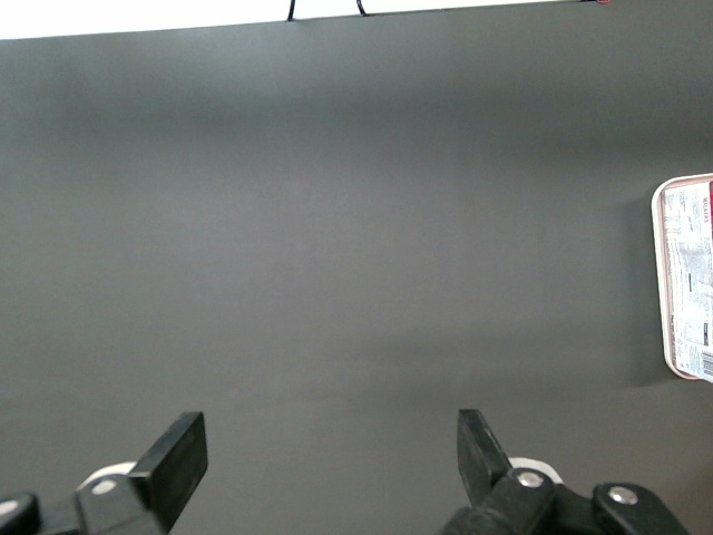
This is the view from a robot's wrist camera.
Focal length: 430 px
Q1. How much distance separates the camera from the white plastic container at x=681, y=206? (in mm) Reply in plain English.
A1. The distance between the camera and the white plastic container at x=681, y=206 comes out to 525 mm.

